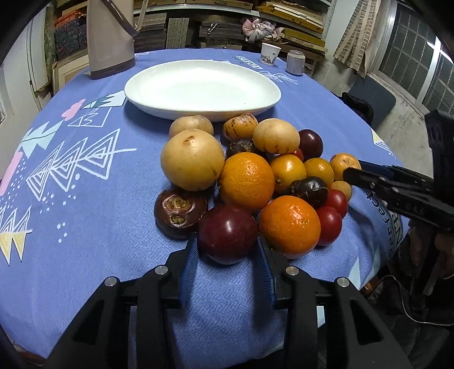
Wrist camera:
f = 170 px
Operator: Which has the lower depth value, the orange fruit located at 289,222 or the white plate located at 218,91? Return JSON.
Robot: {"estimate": "orange fruit"}
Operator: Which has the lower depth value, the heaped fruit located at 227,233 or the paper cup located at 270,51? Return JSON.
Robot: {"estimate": "heaped fruit"}
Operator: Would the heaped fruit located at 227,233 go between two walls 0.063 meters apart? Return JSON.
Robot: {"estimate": true}
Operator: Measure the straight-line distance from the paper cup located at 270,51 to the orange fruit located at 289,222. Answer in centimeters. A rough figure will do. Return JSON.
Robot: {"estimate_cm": 64}
